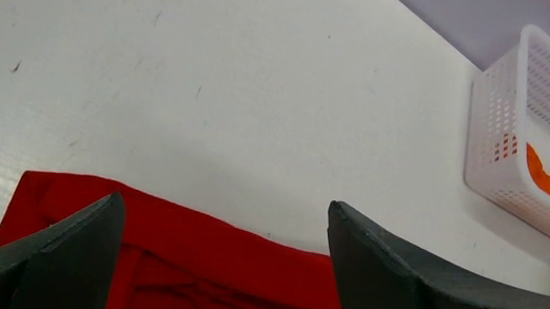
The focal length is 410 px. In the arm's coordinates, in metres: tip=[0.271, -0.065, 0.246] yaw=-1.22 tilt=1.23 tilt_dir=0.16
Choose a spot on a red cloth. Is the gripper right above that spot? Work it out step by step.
Red cloth: at (195, 271)
Going straight down, the gripper lands at: (99, 250)
Offset right in the picture ~ 0.075 m
Offset up in the picture ~ -0.015 m
Picture right, in the arm's axes = (cos(yaw), sin(yaw)) = (cos(-1.22), sin(-1.22)) = (0.344, -0.939)
Picture up, in the arm's axes = (-sin(yaw), cos(yaw)) = (0.939, 0.344)
Move = offset right * picture right + offset up * picture up = 0.075 * (0.344, -0.939) + (-0.015) * (0.939, 0.344) = (0.012, -0.076) m
Target = tip + move = (0.271, -0.065) + (0.012, -0.076) = (0.283, -0.141) m
Distance to move = sqrt(0.012**2 + (-0.076)**2) = 0.077 m
Lined up (within 0.02 m)? 0.077 >= 0.02, so no
